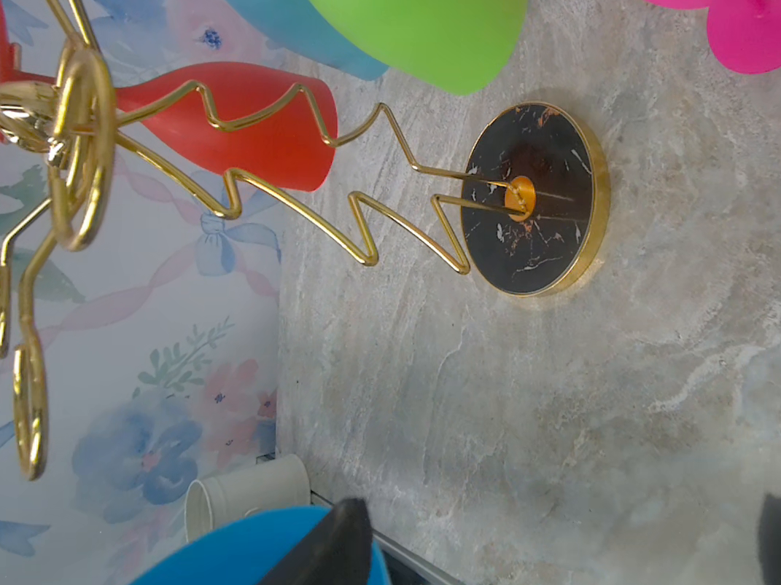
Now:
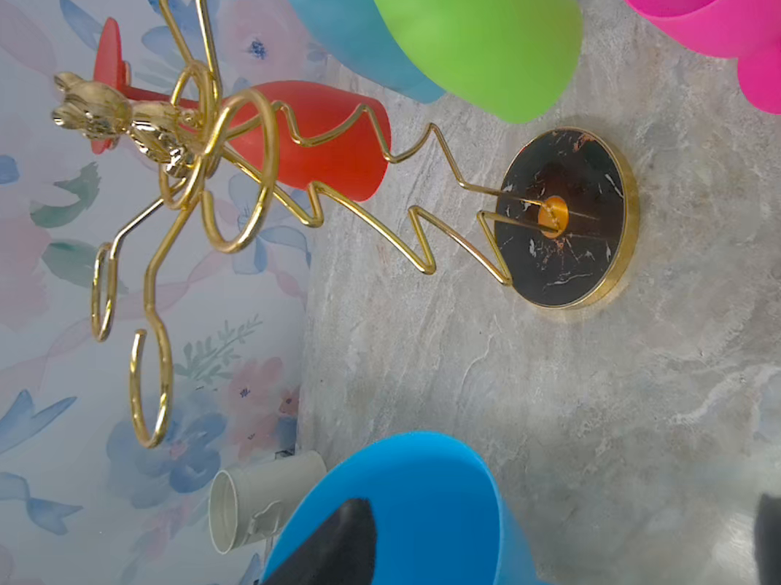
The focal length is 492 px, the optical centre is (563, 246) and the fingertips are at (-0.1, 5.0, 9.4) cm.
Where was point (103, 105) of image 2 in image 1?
out of view
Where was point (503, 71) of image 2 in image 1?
[436, 33]
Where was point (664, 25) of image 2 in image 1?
out of view
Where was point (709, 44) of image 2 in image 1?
out of view
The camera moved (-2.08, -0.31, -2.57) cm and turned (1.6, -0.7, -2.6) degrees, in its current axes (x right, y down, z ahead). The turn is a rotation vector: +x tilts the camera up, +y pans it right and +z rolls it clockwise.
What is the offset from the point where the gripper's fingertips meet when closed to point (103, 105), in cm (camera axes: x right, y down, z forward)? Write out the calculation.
Same point in image 1: out of view, so can't triangulate
Depth by eye ≈ 20.7 cm
Right of the camera ≈ -19.4 cm
Down from the camera ≈ -5.6 cm
From the fingertips = (right, down, depth) - fingertips = (-19.4, -5.6, 20.7) - (-0.1, 5.0, 9.4) = (-19.3, -10.6, 11.3) cm
Between the fingers? no
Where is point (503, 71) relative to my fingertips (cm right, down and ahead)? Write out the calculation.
Same point in image 1: (436, 33)
Lens distortion: small
Without the rotation = (436, 33) rotated by (-1.6, 0.7, 2.6) degrees = (453, 44)
Parallax in x = 453 - 503 = -50 px
Pixels from centre = 453 - 563 = -110 px
Depth = (focal length * move right - pixels from centre * move ahead) / parallax = (492 * (-2.08) - (-110) * (-2.57)) / (-50) = (-1023.36 - 282.7) / (-50) = -1306.06 / (-50) = 26.1 cm
Right of the camera ≈ -3.2 cm
Down from the camera ≈ -8.7 cm
From the fingertips = (right, down, depth) - fingertips = (-3.2, -8.7, 26.1) - (-0.1, 5.0, 9.4) = (-3.1, -13.7, 16.7) cm
Between the fingers? no
